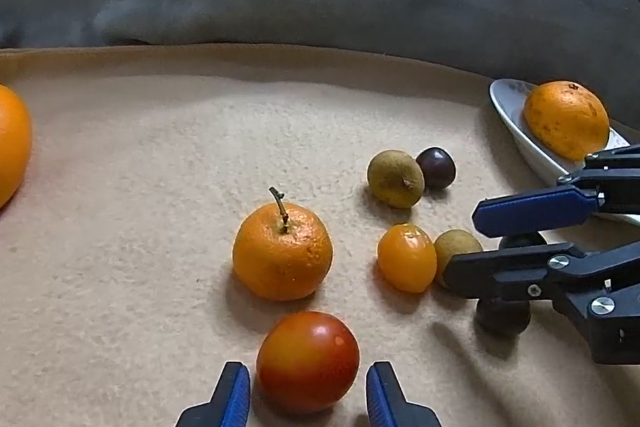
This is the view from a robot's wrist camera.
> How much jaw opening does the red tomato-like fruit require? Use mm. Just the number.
29
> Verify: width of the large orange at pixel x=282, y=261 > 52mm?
no
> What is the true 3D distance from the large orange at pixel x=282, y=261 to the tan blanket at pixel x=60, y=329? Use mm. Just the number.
86
